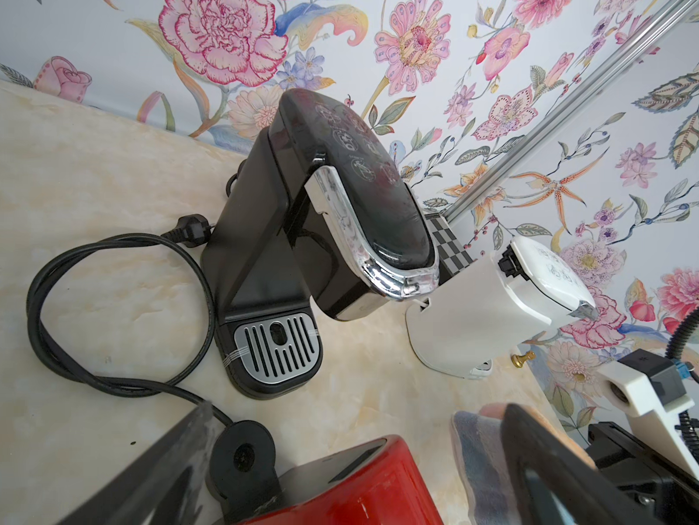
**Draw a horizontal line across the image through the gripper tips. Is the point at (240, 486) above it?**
No.

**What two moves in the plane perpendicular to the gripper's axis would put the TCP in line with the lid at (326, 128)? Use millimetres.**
Left: 26 mm, up: 67 mm.

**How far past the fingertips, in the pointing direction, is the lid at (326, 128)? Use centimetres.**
18.7 cm.

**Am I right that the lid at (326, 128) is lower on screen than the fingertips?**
No.

